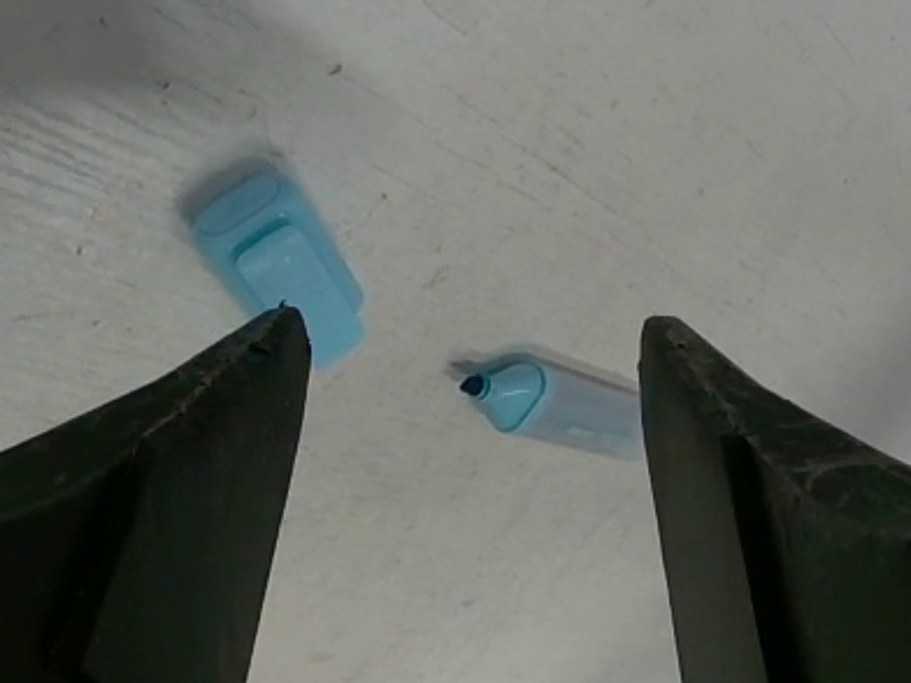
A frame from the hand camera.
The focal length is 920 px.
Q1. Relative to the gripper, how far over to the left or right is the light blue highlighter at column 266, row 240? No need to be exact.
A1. left by 0.04 m

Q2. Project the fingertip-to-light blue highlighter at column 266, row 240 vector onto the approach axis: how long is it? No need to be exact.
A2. approximately 0.03 m

